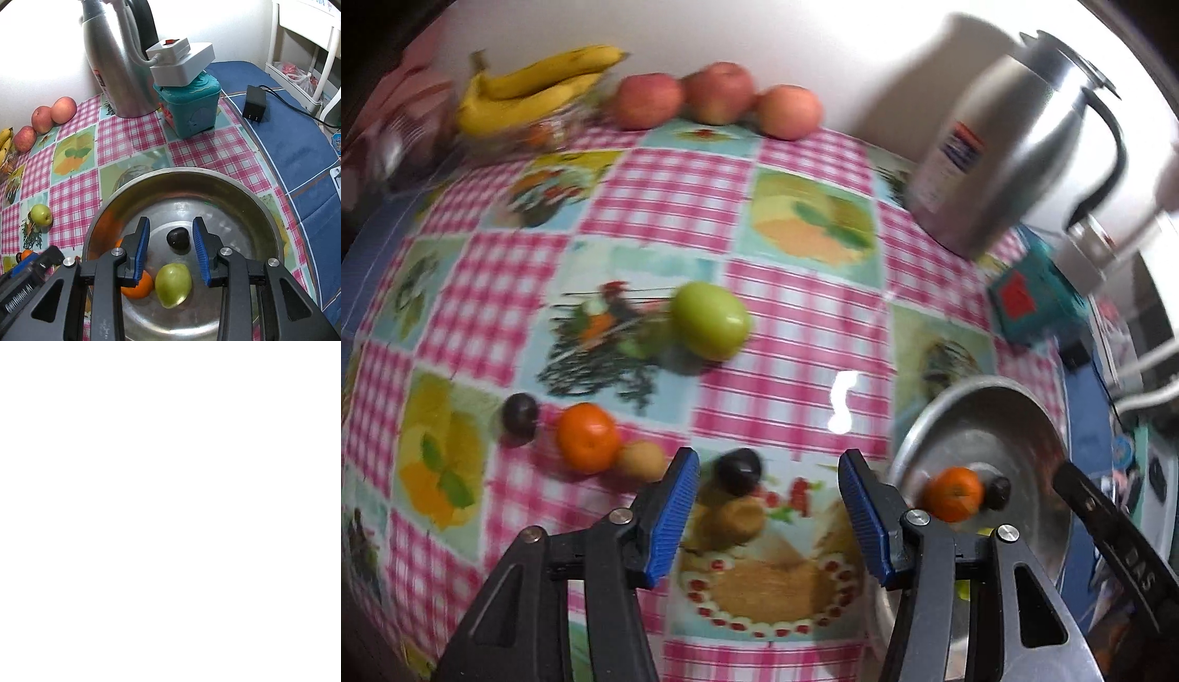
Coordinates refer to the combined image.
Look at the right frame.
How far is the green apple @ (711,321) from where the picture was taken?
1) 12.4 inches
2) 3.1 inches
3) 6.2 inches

3) 6.2 inches

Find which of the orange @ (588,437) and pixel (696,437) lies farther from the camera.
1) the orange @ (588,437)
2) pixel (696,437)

2) pixel (696,437)

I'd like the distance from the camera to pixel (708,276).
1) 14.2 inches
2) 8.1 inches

2) 8.1 inches

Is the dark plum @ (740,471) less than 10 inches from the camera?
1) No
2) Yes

2) Yes

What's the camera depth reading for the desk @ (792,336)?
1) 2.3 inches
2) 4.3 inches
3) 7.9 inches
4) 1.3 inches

3) 7.9 inches

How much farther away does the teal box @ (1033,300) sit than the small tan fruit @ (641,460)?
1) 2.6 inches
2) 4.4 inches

1) 2.6 inches

